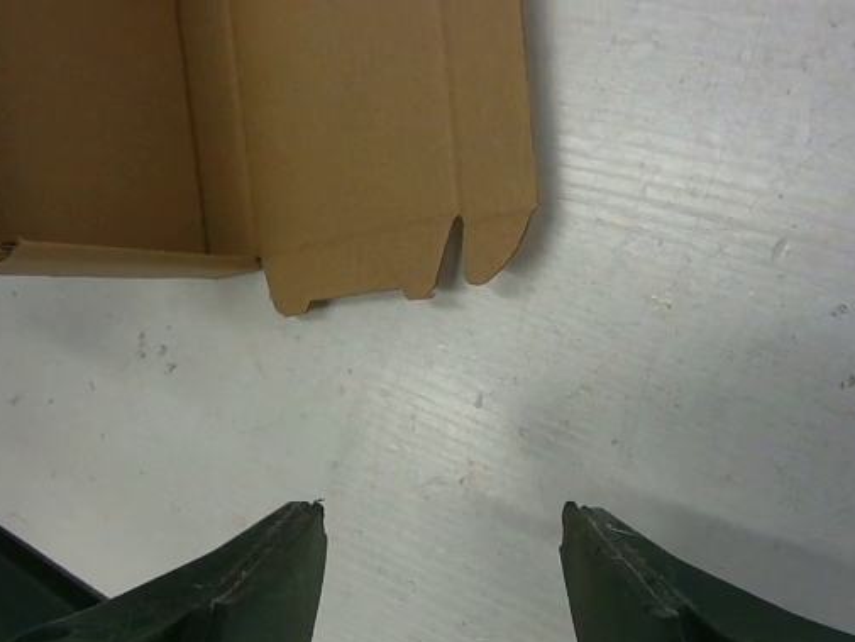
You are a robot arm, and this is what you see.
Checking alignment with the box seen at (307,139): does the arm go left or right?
left

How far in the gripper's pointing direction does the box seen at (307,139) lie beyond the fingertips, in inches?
approximately 5.0 in

